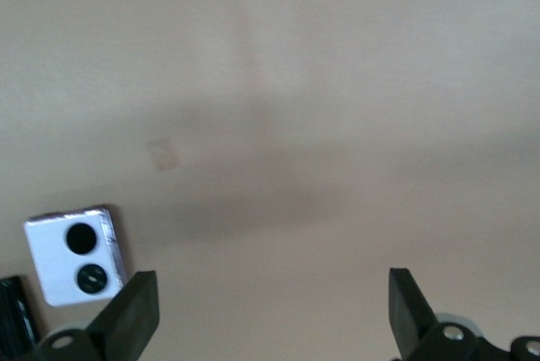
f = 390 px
the lilac phone at 75,255 approach depth from fingertips ... 7.6 inches
the lilac phone at 75,255 left or right of hand ... left
